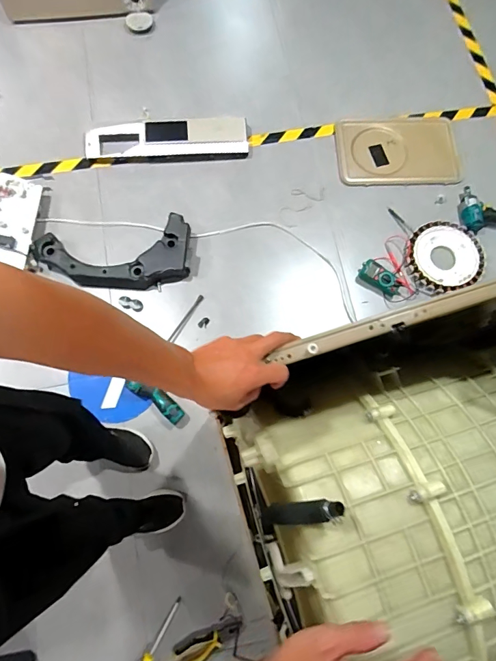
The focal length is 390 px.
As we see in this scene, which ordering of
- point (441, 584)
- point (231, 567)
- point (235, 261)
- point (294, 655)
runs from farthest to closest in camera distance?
point (235, 261)
point (231, 567)
point (441, 584)
point (294, 655)

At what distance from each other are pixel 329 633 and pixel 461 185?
146.5 cm

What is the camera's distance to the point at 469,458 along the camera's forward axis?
1.679ft

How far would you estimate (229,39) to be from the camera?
1524 mm

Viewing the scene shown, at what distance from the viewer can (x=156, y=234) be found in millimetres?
1333

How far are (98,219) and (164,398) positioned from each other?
26.40 inches

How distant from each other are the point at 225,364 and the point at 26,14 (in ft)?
6.100

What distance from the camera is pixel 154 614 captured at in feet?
3.509

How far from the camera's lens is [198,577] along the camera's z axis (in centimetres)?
110.3

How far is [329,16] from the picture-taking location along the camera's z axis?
1.469 meters

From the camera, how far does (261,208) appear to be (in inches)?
54.34

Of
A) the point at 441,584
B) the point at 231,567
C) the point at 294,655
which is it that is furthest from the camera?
the point at 231,567

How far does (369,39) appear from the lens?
1474 millimetres

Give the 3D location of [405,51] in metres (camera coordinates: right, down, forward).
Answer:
(0.599, -1.061, 1.500)

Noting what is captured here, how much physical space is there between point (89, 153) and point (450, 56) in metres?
1.412

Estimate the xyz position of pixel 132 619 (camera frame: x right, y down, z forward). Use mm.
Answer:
(-314, 782, 1069)

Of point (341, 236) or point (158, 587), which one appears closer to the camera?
point (158, 587)

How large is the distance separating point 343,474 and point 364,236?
103.3 cm

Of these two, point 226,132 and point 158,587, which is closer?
point 158,587

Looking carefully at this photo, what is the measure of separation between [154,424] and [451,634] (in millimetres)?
910

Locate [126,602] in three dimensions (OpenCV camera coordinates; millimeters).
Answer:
(-334, 750, 1087)

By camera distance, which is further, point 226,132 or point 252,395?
point 226,132

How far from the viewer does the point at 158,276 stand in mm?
1281
